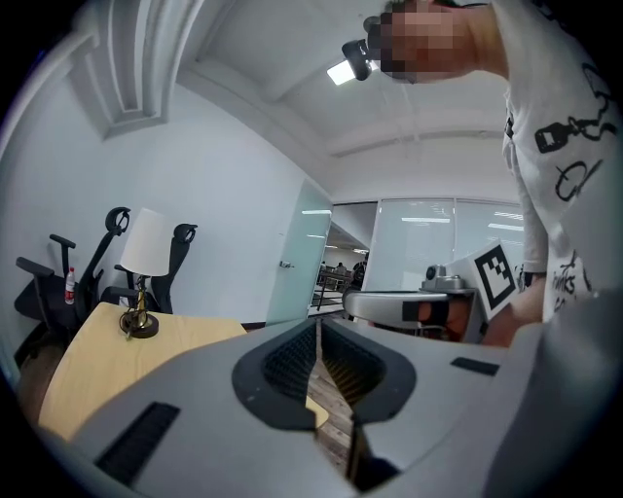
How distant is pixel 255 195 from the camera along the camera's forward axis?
1630mm

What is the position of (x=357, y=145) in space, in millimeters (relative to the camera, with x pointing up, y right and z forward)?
(1822, 775, 2261)

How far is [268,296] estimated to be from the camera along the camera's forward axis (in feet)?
6.17

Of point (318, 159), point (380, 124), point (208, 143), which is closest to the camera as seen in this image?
point (208, 143)

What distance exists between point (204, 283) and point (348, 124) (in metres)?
3.08

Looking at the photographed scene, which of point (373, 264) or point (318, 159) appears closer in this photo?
point (373, 264)

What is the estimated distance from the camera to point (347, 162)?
2.66 m

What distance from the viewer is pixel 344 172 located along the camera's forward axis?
8.688 feet

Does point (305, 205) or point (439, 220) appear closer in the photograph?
point (439, 220)

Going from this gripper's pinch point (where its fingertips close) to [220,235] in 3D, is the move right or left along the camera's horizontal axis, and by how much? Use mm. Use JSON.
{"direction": "left", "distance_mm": 997}

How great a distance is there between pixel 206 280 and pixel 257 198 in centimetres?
108.5

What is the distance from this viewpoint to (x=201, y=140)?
1.08 metres

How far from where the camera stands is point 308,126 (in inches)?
86.16

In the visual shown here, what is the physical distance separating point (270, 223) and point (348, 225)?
6.835ft

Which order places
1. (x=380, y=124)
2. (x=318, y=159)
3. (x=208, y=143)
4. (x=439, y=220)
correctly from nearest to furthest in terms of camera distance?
(x=208, y=143) → (x=439, y=220) → (x=380, y=124) → (x=318, y=159)

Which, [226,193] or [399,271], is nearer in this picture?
[226,193]

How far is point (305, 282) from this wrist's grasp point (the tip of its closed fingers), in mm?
2320

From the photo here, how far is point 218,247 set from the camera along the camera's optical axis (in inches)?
54.57

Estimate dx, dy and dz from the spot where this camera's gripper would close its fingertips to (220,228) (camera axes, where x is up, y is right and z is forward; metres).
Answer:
(0.253, -0.993, 1.271)

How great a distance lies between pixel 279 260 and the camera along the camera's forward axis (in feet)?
6.49

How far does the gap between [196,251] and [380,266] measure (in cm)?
218.2

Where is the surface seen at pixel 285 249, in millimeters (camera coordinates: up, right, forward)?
(-35, -402, 2034)

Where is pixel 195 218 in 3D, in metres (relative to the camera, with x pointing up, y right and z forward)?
(0.279, -1.158, 1.183)

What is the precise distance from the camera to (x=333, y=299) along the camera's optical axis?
3919 millimetres

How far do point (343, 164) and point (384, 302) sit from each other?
3.13m

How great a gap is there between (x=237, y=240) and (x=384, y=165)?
8.276ft

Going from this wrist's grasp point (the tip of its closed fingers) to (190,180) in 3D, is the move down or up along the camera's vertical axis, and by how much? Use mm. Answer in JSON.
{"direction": "up", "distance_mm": 696}
